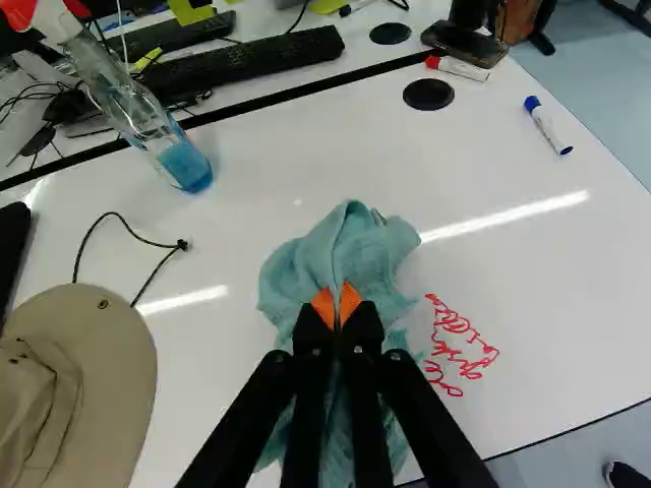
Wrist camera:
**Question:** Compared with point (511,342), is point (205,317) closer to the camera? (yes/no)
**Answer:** No.

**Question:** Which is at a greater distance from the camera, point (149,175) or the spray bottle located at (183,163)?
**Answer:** point (149,175)

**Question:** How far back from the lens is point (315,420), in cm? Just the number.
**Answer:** 9.5

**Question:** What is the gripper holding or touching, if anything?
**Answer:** a teal cloth

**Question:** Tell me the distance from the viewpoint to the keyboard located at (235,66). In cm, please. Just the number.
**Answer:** 49.3

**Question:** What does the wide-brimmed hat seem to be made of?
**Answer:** It seems to be made of tan fabric.

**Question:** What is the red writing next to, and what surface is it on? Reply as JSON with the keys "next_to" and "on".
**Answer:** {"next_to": "teal cloth", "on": "white tabletop"}

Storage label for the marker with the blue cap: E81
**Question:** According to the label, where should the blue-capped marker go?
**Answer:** The blue-capped marker should go to E81.

